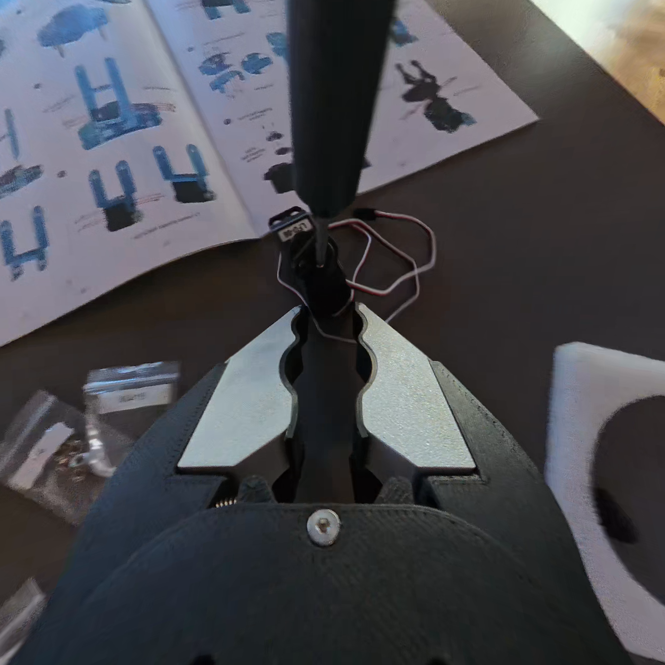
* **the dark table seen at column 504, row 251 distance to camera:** 16.7 cm
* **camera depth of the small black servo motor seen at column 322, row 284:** 13.0 cm
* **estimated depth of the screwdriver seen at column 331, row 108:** 6.0 cm
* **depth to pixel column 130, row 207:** 16.8 cm
